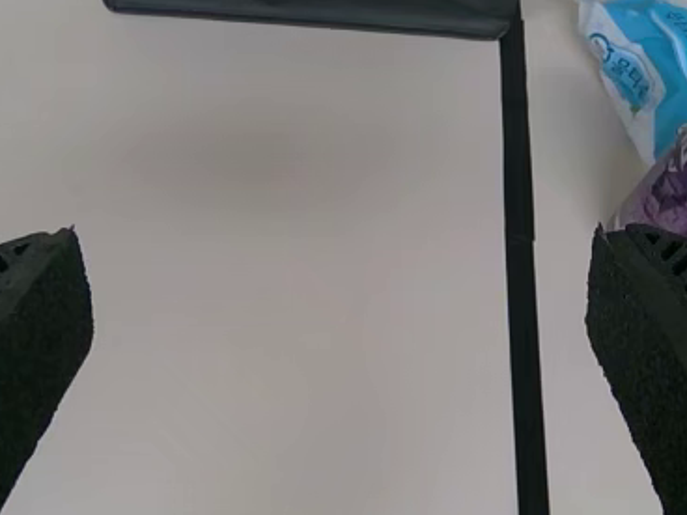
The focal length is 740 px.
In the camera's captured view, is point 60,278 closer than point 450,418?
Yes

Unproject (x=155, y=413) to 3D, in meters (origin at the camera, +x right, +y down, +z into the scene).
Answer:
(-0.104, 0.086, 0.423)

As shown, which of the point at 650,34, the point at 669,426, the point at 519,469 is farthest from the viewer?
the point at 650,34

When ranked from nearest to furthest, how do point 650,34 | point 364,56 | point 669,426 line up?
point 669,426 < point 650,34 < point 364,56

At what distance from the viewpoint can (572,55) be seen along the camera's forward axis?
20.21 inches

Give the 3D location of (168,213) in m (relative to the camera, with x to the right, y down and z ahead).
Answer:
(-0.108, -0.028, 0.465)

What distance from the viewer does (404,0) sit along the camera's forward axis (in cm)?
49.0

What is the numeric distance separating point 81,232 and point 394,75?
0.230m

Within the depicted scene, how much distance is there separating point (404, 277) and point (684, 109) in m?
0.205

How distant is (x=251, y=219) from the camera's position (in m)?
0.465

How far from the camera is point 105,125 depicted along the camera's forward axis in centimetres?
48.6

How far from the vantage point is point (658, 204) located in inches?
15.36

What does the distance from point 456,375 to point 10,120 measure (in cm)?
33.0

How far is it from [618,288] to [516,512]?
0.341 metres

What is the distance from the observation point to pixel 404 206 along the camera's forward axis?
469 mm

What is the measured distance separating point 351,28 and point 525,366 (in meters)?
0.262

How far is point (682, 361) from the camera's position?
3.16 inches

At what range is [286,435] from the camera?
420 mm

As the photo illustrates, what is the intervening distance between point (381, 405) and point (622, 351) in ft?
1.101

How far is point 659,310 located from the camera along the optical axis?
0.290 feet

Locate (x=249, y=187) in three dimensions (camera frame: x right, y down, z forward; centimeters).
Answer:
(-6.0, -4.5, 47.2)

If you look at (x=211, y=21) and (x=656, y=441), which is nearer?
(x=656, y=441)

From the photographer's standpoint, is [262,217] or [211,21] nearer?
[262,217]
